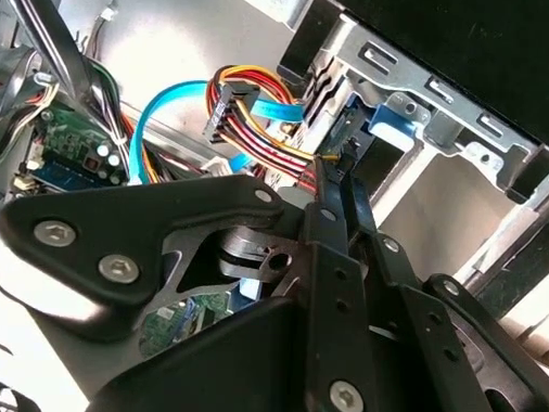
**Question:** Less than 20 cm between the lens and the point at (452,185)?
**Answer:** no

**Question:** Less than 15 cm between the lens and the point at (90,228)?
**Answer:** yes

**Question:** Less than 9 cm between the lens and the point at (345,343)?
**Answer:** yes

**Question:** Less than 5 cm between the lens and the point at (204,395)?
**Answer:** no

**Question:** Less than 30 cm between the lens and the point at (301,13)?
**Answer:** yes

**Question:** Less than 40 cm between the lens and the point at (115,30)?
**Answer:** yes

